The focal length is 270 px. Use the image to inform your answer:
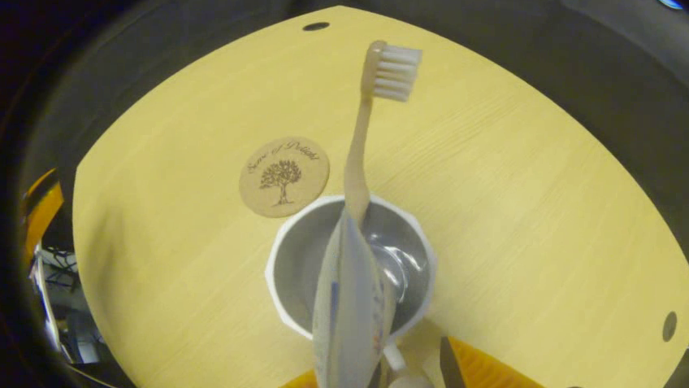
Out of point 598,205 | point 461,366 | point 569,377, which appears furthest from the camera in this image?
point 598,205

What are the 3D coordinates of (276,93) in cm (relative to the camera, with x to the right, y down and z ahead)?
(-10.8, -17.5, 37.4)

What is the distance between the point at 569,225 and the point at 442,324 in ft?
0.611

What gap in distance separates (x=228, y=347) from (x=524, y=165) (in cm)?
38.2

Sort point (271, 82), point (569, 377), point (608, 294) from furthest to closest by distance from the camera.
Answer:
point (271, 82)
point (608, 294)
point (569, 377)

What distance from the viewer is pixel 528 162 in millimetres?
259

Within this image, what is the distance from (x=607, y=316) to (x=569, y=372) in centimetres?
8.3

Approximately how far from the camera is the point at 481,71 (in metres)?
0.362

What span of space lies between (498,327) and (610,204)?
24.0 centimetres

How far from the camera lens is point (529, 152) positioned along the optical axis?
0.266 metres

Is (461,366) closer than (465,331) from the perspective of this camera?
Yes

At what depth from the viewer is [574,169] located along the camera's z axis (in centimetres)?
24.6

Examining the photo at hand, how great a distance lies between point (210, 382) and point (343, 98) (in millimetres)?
404

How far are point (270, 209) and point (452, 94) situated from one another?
11.20 inches

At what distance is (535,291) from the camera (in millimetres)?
184

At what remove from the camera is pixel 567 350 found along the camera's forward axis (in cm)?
14.2

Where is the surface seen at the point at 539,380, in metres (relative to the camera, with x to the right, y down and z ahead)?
(0.171, 0.184, 0.134)

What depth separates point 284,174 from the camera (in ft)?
0.902

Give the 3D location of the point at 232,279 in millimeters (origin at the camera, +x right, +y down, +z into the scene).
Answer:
(-111, 84, 229)

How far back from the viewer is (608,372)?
107 mm

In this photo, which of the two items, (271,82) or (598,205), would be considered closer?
(598,205)

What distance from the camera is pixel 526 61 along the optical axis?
1.206 feet

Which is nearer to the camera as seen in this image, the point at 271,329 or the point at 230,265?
the point at 271,329
